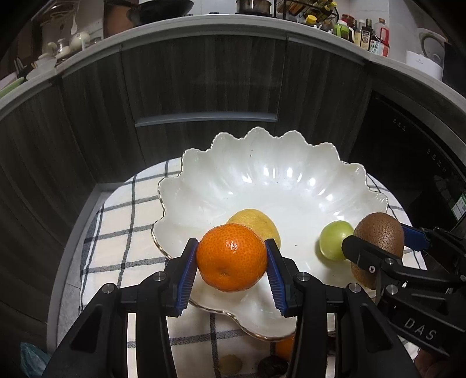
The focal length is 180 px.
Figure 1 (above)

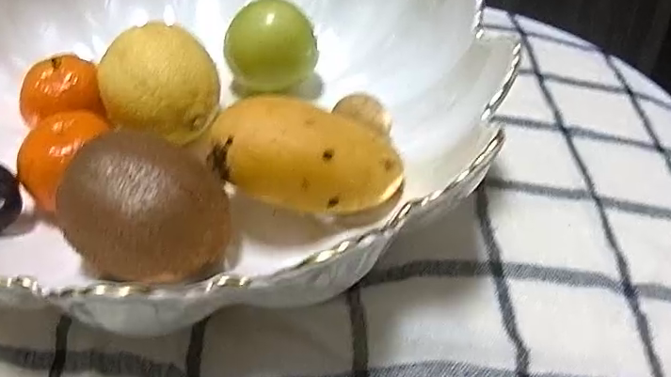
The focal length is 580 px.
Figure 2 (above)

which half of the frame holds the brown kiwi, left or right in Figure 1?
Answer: Right
